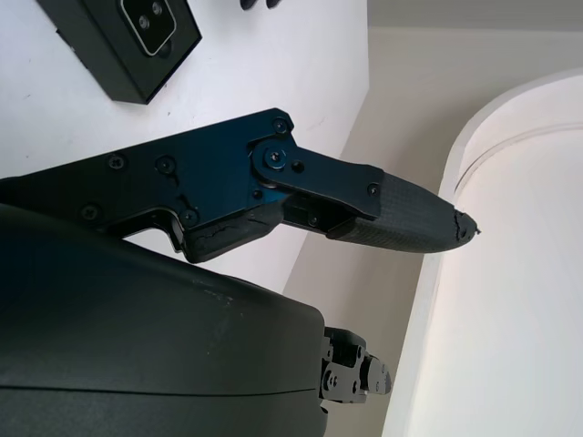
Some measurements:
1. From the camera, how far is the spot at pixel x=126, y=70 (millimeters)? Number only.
247
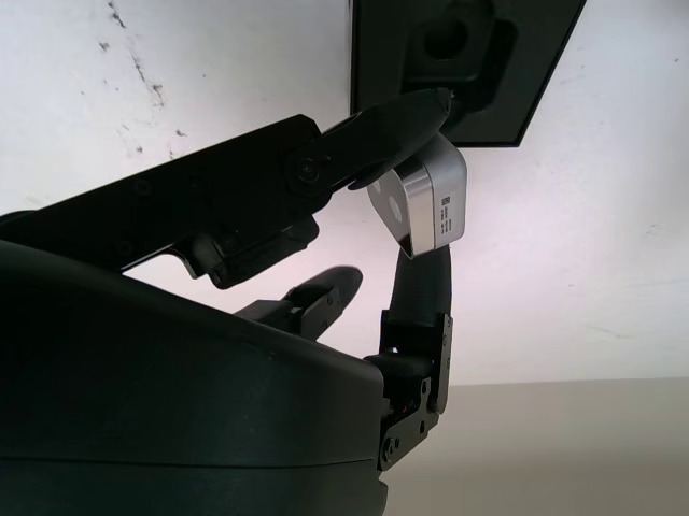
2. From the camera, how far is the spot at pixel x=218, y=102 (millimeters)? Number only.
234
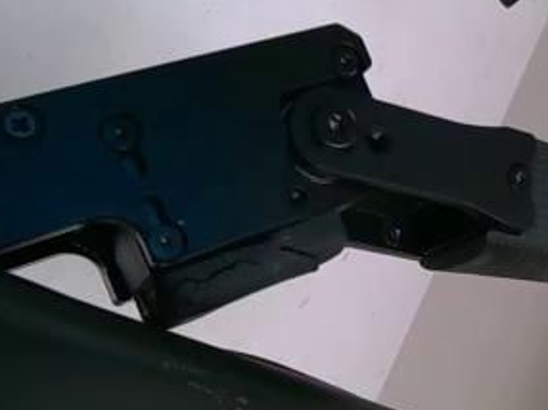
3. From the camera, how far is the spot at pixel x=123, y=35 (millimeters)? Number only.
336
